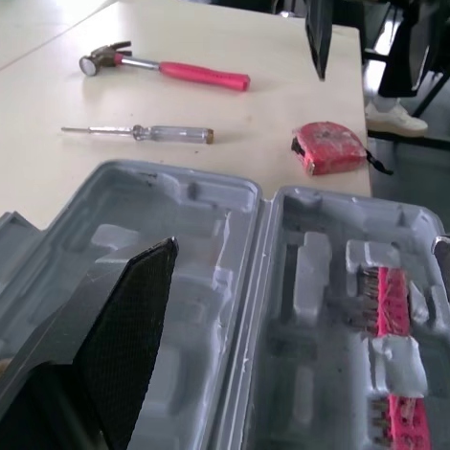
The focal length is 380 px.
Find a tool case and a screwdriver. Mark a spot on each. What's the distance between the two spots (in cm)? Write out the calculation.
Tool case: pixel (276, 358), depth ≈ 18.8 cm
Screwdriver: pixel (140, 133), depth ≈ 32.9 cm
Offset across the image ≈ 18.5 cm
Depth offset = 32.9 - 18.8 = 14.1 cm
Distance = √(offset across the image² + depth offset²) = √(18.5² + 14.1²) = 23.3 cm
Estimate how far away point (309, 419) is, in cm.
17.1
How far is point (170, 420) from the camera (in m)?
0.17
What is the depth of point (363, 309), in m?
0.21
